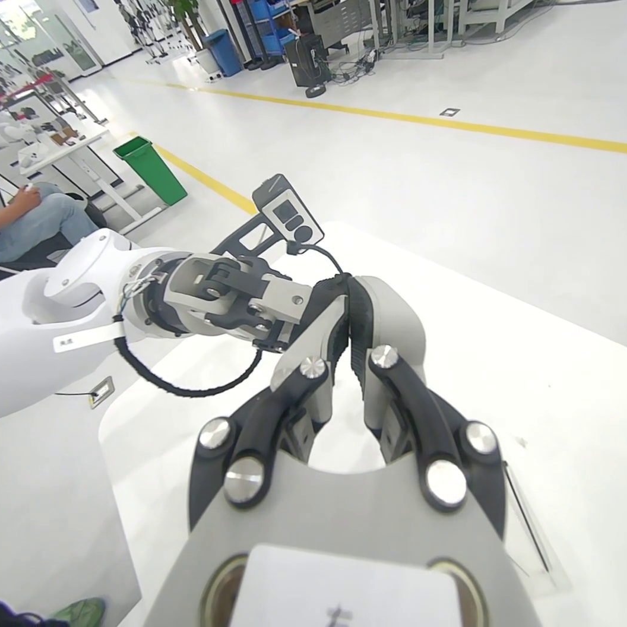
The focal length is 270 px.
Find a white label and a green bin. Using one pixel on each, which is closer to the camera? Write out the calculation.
White label: at (289, 586), depth ≈ 4.3 cm
Green bin: at (138, 153), depth ≈ 206.8 cm
Depths: 4.3 < 206.8
Answer: white label
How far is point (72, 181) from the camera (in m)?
2.373
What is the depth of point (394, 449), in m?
0.081
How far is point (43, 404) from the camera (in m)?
1.473
